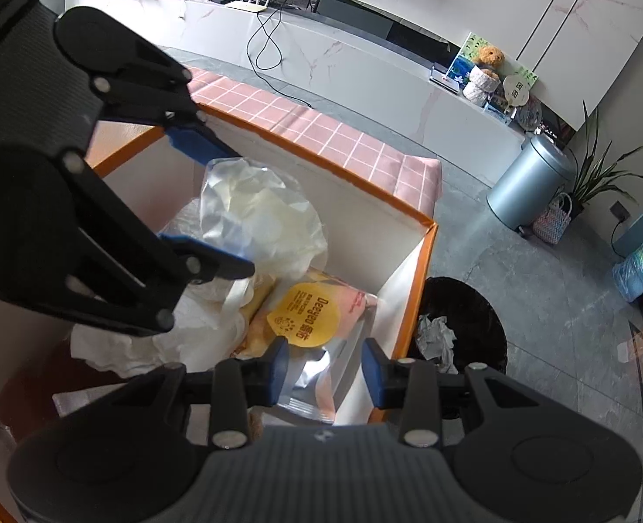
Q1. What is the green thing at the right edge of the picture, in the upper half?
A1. It is a plant with long, pointed leaves.

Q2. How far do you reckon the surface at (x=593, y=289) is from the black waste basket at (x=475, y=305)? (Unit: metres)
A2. 1.323 metres

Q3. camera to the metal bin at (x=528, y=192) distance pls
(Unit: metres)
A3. 1.165 metres

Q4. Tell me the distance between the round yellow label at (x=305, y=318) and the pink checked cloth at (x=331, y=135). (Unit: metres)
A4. 0.342 metres

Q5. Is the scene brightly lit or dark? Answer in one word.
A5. Bright

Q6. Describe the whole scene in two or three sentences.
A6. Black gripper fingers with blue tips reach over an open white box with an orange rim, which holds packaged items and crumpled translucent plastic. Beyond it are a tiled grey floor, bins, a potted plant and a pale marbled cabinet with small items on it.

